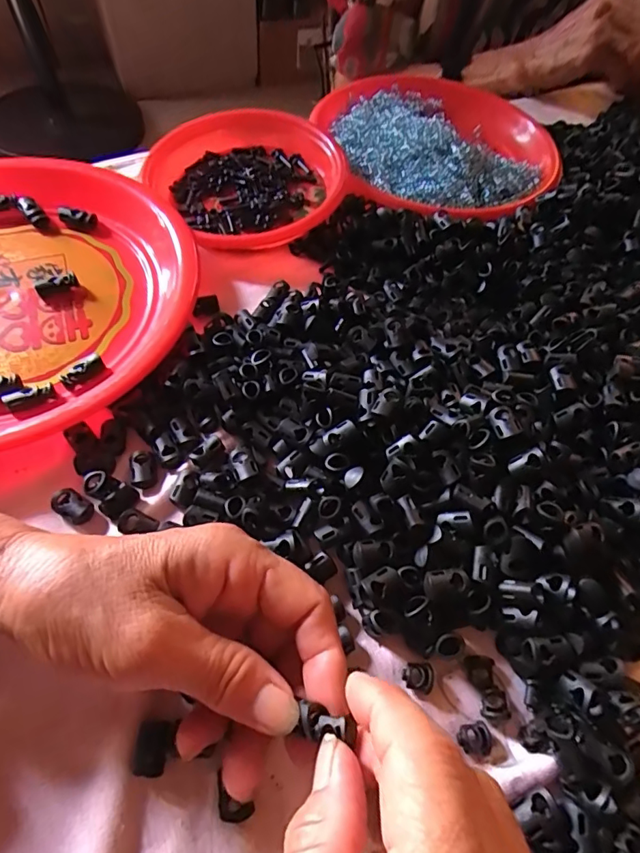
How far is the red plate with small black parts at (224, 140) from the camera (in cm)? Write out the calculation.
Opposite edges: (140, 180), (346, 180)
True span: about 17.3 cm
Apparent span = 346 - 140 = 206 px
Focal length: about 480 px
Distance = focal length * true span / apparent span = 480 * 17.3 / 206 = 40.3 cm
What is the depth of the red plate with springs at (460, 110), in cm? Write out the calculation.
Opposite edges: (309, 120), (559, 156)
True span: about 23.4 cm
Apparent span = sqrt((559 - 309)^2 + (156 - 120)^2) = 253 px
Distance = focal length * true span / apparent span = 480 * 23.4 / 253 = 44.4 cm
